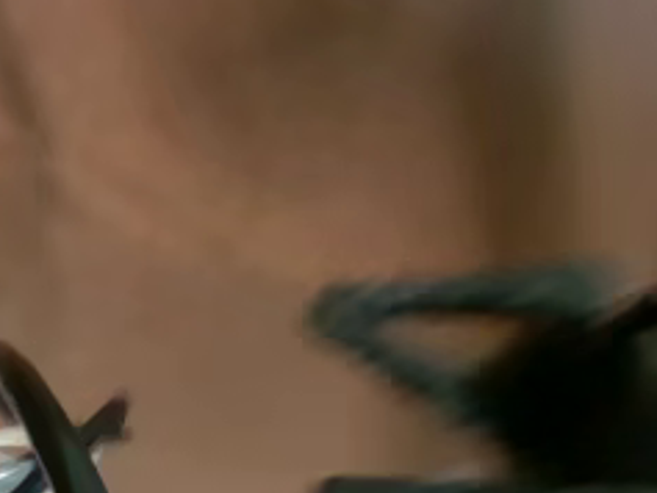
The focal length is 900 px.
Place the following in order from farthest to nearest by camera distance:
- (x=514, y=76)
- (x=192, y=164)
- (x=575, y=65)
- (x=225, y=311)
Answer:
(x=575, y=65), (x=514, y=76), (x=225, y=311), (x=192, y=164)

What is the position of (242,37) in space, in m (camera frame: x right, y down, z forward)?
(-0.038, -0.090, 0.395)

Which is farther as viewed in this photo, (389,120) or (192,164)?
(389,120)

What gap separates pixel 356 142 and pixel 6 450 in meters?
0.224

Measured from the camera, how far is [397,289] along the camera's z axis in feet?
0.848

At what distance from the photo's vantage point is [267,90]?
41.0 cm

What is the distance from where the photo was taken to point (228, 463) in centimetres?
43.6

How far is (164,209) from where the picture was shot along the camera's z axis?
0.381m

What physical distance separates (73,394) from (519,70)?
31.5 cm

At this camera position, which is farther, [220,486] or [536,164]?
[536,164]

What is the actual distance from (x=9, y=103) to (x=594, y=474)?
0.227 m

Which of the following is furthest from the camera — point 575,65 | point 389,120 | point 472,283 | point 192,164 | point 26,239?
point 575,65

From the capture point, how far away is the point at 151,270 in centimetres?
38.1

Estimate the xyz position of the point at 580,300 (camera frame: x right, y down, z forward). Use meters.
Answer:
(0.067, 0.016, 0.268)

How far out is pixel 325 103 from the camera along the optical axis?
0.438 m

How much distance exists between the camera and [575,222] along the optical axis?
0.614 meters

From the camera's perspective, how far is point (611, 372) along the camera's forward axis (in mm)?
256

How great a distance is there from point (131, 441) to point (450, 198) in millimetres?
228

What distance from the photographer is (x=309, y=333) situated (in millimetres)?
459

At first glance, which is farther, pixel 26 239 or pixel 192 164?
pixel 192 164

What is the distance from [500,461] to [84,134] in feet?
0.633

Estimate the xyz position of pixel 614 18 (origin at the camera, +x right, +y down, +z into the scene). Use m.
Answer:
(0.165, -0.136, 0.597)
